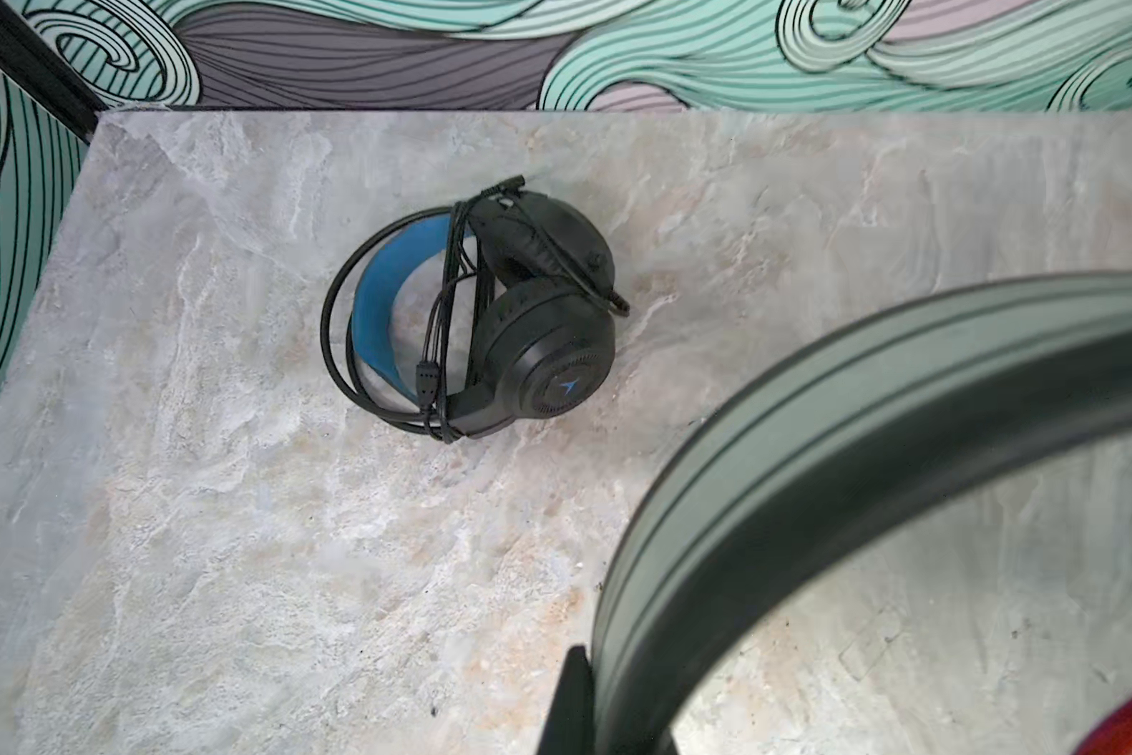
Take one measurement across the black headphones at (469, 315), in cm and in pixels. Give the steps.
Real size: about 17.6 cm
Opposite edges: (431, 208), (509, 423)
Size in the image = sqrt((509 - 431)^2 + (423 - 208)^2) = 229 px
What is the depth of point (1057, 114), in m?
0.504
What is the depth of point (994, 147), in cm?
48.8
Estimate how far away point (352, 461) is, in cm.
36.8
